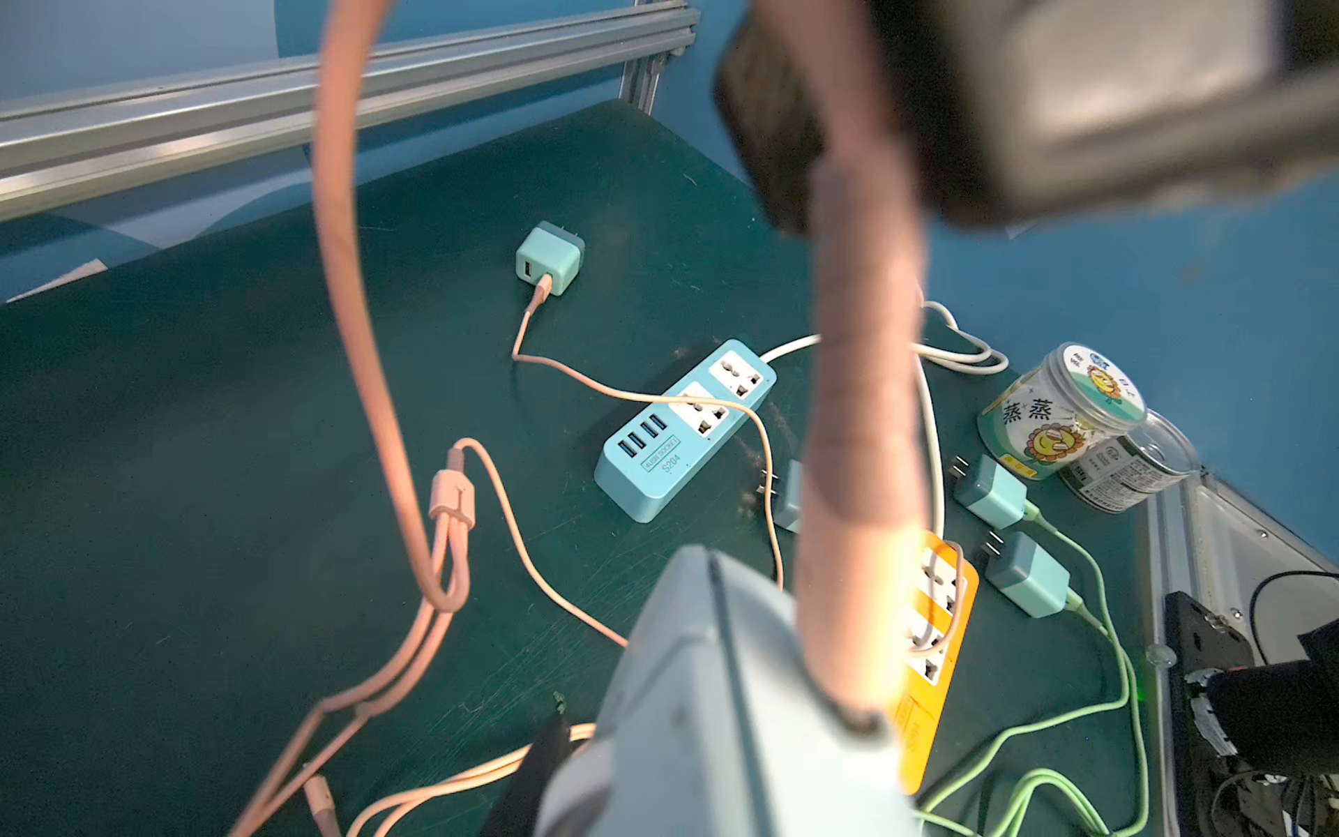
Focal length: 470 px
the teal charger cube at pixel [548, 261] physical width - 4.6 cm.
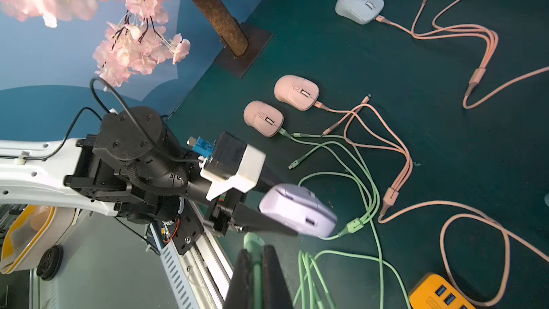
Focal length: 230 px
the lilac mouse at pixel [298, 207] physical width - 3.7 cm.
